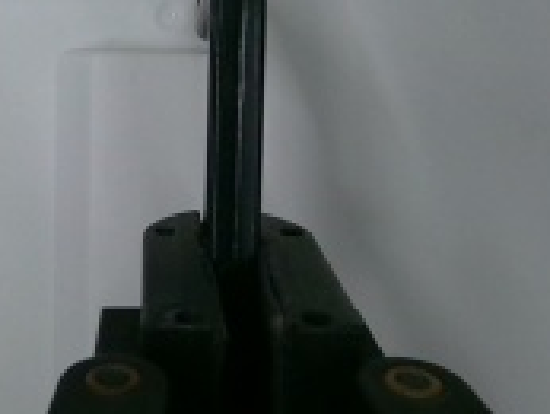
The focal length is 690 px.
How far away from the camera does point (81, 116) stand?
6.90 inches

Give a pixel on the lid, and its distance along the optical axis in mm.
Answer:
[462, 154], 187 mm

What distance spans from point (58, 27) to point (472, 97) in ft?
0.35

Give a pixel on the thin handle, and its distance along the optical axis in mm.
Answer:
(236, 58), 91 mm

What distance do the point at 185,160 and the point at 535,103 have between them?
0.294 ft

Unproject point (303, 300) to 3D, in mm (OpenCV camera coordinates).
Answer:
(3, 11, 84)

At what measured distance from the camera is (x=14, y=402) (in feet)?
0.57

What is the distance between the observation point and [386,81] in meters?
0.18

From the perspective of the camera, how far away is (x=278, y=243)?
101 millimetres

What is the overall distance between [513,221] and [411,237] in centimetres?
2.6

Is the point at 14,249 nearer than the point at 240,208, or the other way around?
the point at 240,208

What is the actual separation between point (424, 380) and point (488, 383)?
0.399 ft

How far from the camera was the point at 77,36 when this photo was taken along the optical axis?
175mm

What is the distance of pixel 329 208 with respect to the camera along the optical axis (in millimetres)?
183

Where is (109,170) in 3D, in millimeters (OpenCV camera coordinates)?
(-43, -10, 176)

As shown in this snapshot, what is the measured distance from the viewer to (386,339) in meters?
0.19

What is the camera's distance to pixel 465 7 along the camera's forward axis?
0.19m

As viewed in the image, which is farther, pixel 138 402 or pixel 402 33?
pixel 402 33

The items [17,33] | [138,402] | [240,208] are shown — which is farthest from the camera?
[17,33]
